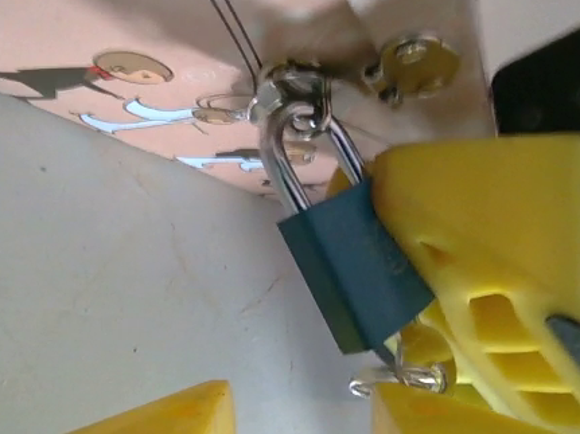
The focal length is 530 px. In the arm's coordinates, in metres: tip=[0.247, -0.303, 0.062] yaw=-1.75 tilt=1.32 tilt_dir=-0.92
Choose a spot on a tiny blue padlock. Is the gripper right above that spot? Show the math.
Tiny blue padlock: at (351, 272)
Spot straight below the gripper: (84, 406)
Offset right in the image: about -0.013 m (measured in the arm's xy plane; from this camera angle, the point appears right of the landing spot)
Offset up in the image: about 0.020 m
Image right, in the arm's axes = (cos(yaw), sin(yaw)) = (cos(-1.75), sin(-1.75)) = (-0.178, -0.984)
Image up, in the arm's axes = (-sin(yaw), cos(yaw)) = (0.984, -0.178)
Move = offset right * image right + offset up * image up = -0.013 * (-0.178, -0.984) + 0.020 * (0.984, -0.178) = (0.022, 0.009) m
Goal = tip + move = (0.247, -0.303) + (0.022, 0.009) = (0.269, -0.294) m
Length of the move = sqrt(0.022^2 + 0.009^2) = 0.024 m
Lined up (within 0.02 m)? 0.024 >= 0.02, so no
